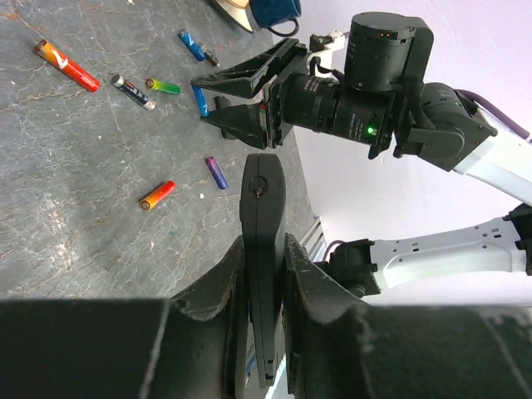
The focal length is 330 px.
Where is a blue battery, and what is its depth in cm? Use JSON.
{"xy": [193, 46], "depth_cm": 39.1}
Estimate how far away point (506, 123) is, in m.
0.343
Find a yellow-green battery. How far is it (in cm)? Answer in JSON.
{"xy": [155, 85], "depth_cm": 31.0}
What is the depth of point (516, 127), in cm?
34.1
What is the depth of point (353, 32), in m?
0.279
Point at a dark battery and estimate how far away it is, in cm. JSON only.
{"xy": [119, 82], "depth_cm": 26.7}
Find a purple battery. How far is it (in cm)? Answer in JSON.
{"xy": [211, 162], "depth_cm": 38.6}
